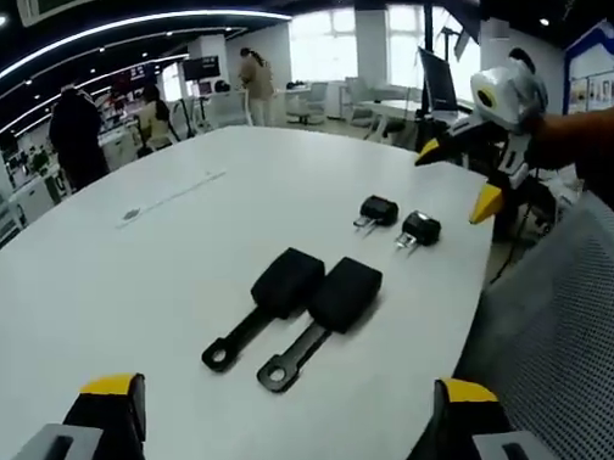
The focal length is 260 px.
The picture puts point [395, 347] at a depth of eight inches.
From the viewpoint of this photo, point [212, 99] is one hundred fourteen inches away.
The estimated depth of point [286, 327] from the camera is nine inches.
Of point [392, 458] and point [199, 67], the one farther from the camera is point [199, 67].
The segment joining point [286, 327] and point [392, 458] has a length of six inches.
In the real scene, point [193, 327] and point [199, 67] are separated by one hundred forty-two inches, point to point.
The estimated distance from point [395, 347] to point [264, 415] is five inches.
